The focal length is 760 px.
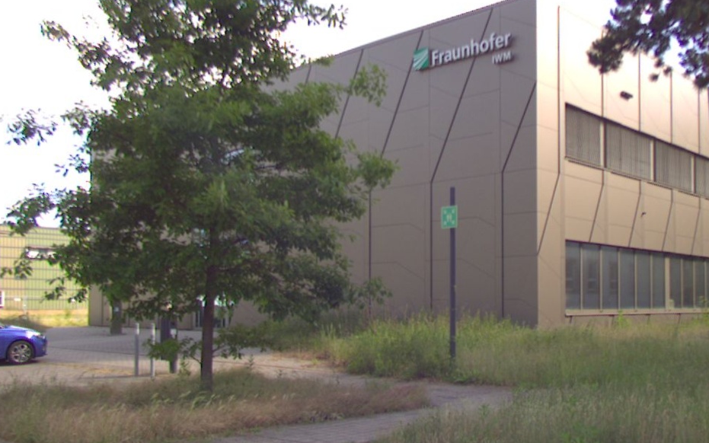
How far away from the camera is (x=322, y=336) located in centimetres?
2070

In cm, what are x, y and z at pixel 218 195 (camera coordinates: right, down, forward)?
(-145, -26, 836)

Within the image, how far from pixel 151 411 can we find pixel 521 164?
47.0 ft

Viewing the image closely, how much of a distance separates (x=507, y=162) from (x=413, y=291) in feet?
16.7

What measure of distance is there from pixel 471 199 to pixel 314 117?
13.5 metres

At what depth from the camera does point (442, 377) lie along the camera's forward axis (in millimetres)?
13895

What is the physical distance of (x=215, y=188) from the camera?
9184 millimetres

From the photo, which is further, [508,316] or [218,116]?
[508,316]

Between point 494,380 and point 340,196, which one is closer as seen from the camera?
point 340,196

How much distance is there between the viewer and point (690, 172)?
2957cm

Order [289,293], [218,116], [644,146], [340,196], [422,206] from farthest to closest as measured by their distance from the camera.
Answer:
[644,146] > [422,206] > [289,293] > [340,196] > [218,116]

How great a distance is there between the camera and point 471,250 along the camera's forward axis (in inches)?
893

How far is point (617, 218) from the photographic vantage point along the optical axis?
24.7 meters

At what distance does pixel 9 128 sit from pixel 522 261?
14958mm

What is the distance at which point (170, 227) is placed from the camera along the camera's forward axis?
9.56 m

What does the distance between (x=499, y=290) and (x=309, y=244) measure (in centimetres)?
1338

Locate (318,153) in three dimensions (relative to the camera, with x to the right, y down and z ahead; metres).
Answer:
(-0.48, -0.91, 10.73)

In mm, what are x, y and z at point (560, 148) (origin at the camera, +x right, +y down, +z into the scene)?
(6119, -2099, 22376)

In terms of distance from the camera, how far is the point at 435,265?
23698 mm

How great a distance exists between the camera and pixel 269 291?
34.8 feet

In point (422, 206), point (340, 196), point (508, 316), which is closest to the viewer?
point (340, 196)

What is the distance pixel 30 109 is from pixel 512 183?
14876 mm

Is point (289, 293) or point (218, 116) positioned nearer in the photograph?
point (218, 116)
